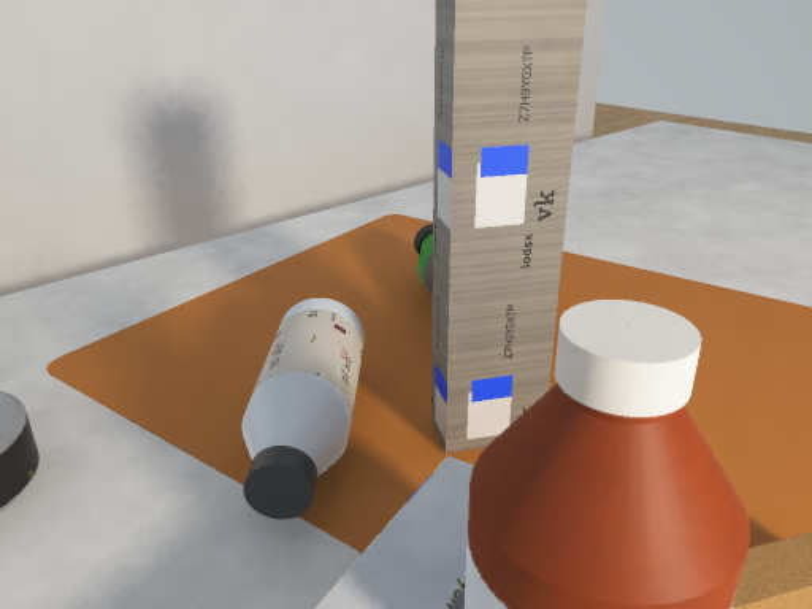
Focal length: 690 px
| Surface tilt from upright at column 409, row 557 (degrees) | 90° |
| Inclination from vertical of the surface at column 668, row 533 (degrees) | 34° |
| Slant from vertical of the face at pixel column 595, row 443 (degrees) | 34° |
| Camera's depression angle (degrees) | 26° |
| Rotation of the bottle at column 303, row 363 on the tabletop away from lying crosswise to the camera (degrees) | 89° |
